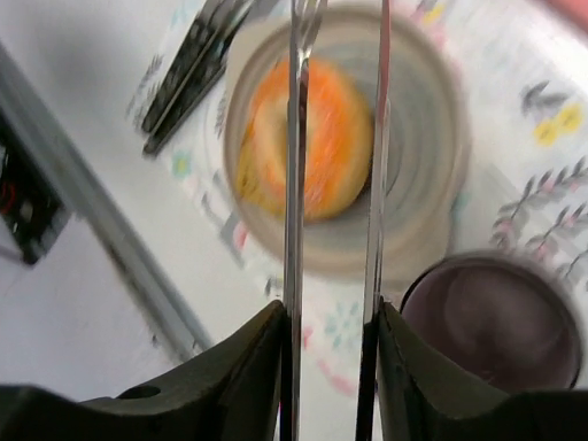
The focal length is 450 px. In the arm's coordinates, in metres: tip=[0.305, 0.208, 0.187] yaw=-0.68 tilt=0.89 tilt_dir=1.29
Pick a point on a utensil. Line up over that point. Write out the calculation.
Utensil: at (310, 1)
Where the gripper would land: (412, 280)
Gap right in the picture ≈ -0.103 m
Gap up in the picture ≈ 0.187 m
Picture right, in the arm's axes = (cos(yaw), sin(yaw)) = (cos(-0.68), sin(-0.68)) = (0.778, -0.629)
Picture up, in the arm's axes = (-sin(yaw), cos(yaw)) = (0.629, 0.778)
Move = gap right * picture right + gap up * picture up = -0.103 * (0.778, -0.629) + 0.187 * (0.629, 0.778) = (0.037, 0.210) m
Goal = tip + move = (0.305, 0.208) + (0.037, 0.210) = (0.342, 0.418) m
Distance to move = sqrt(0.037^2 + 0.210^2) = 0.213 m
Lined up before moving (within 0.02 m)? 0.213 >= 0.02, so no
